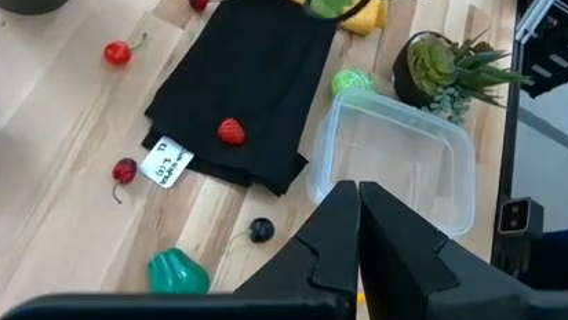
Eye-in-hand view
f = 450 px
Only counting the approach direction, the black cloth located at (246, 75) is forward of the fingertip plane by 391 mm.
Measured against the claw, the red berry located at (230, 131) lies left.
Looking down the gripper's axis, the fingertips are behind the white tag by 300 mm.
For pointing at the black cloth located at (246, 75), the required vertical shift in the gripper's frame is down.
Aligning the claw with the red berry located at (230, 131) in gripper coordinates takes 106 mm left and 104 mm down.
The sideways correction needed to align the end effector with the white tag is 165 mm left.
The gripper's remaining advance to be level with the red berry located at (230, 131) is 328 mm.
